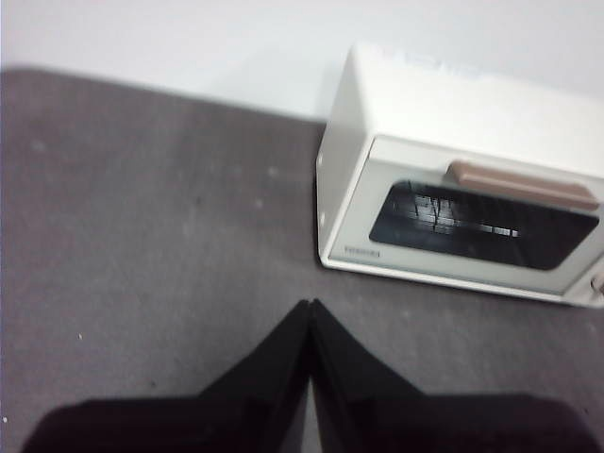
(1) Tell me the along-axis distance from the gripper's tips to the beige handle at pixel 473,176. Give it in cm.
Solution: 23.5
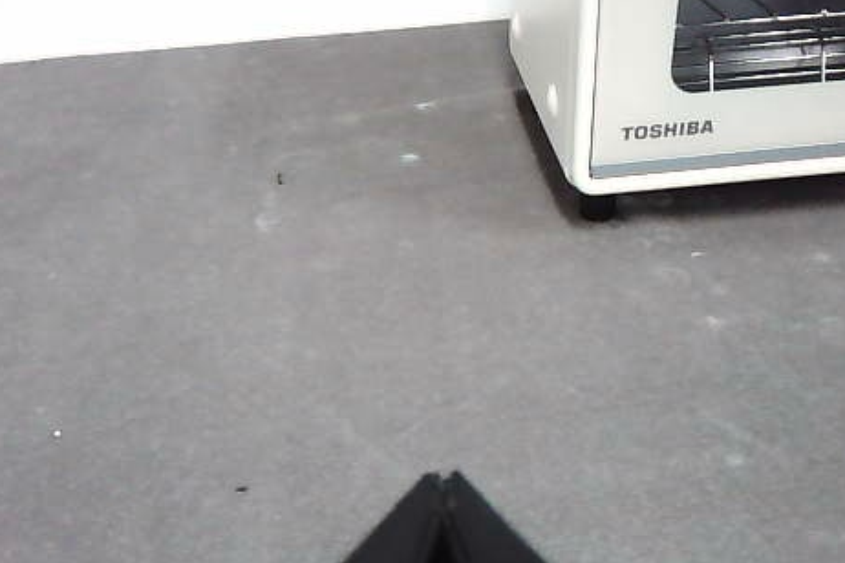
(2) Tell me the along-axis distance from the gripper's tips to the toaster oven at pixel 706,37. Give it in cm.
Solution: 26.0
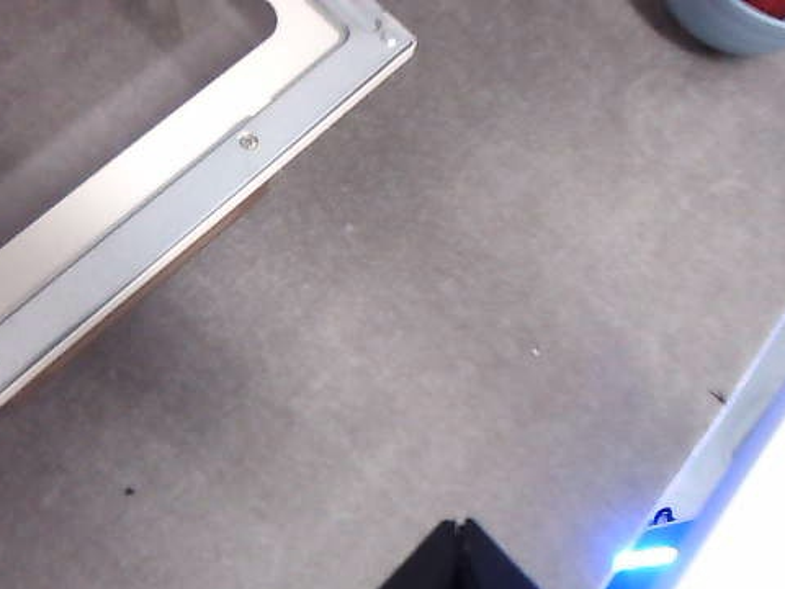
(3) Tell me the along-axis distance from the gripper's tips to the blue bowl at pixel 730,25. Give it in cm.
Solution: 31.0
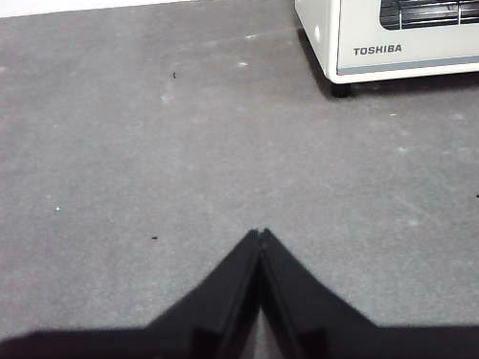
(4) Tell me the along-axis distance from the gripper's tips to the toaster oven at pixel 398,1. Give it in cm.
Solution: 25.9
